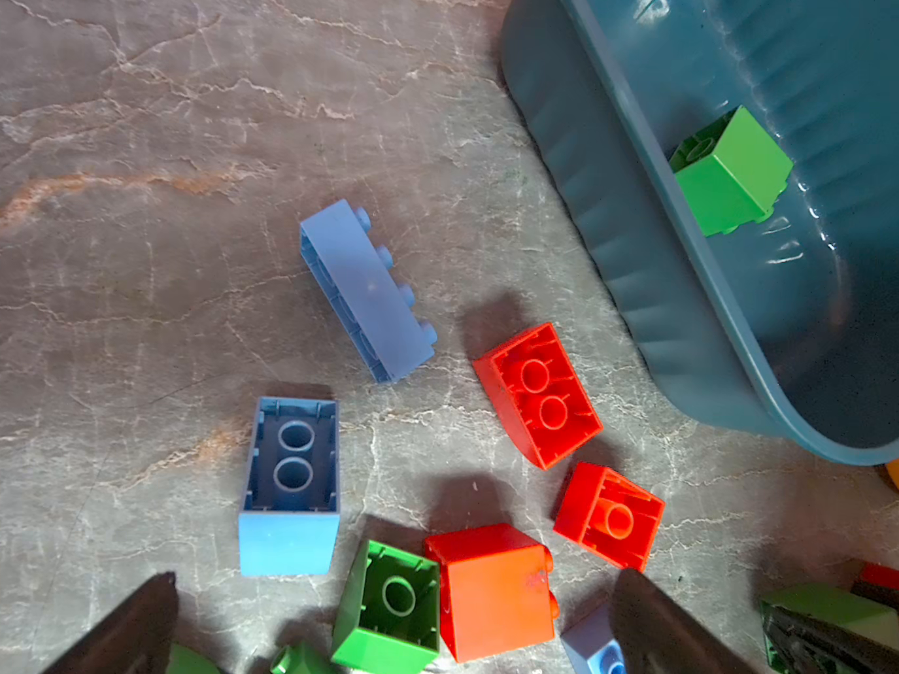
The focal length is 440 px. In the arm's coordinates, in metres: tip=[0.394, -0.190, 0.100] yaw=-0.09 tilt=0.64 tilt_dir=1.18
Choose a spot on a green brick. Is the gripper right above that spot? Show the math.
Green brick: at (389, 607)
Where the gripper would land: (343, 511)
Error right in the picture: about 0.015 m
Error up in the picture: about -0.028 m
Picture right, in the arm's axes = (cos(yaw), sin(yaw)) = (cos(-0.09), sin(-0.09)) = (0.996, -0.090)
Picture up, in the arm's axes = (-sin(yaw), cos(yaw)) = (0.090, 0.996)
Move = error right * picture right + error up * picture up = 0.015 * (0.996, -0.090) + (-0.028) * (0.090, 0.996) = (0.012, -0.029) m
New position = tip + move = (0.394, -0.190) + (0.012, -0.029) = (0.406, -0.219) m
Distance to move = sqrt(0.012^2 + (-0.029)^2) = 0.031 m
Lined up (within 0.02 m)? 0.031 >= 0.02, so no
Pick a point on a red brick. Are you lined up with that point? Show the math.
Red brick: at (495, 590)
Where the gripper would land: (343, 511)
Error right in the picture: about 0.051 m
Error up in the picture: about -0.022 m
Picture right, in the arm's axes = (cos(yaw), sin(yaw)) = (cos(-0.09), sin(-0.09)) = (0.996, -0.090)
Picture up, in the arm's axes = (-sin(yaw), cos(yaw)) = (0.090, 0.996)
Move = error right * picture right + error up * picture up = 0.051 * (0.996, -0.090) + (-0.022) * (0.090, 0.996) = (0.049, -0.027) m
New position = tip + move = (0.394, -0.190) + (0.049, -0.027) = (0.443, -0.217) m
Distance to move = sqrt(0.049^2 + (-0.027)^2) = 0.056 m
Lined up (within 0.02 m)? 0.056 >= 0.02, so no
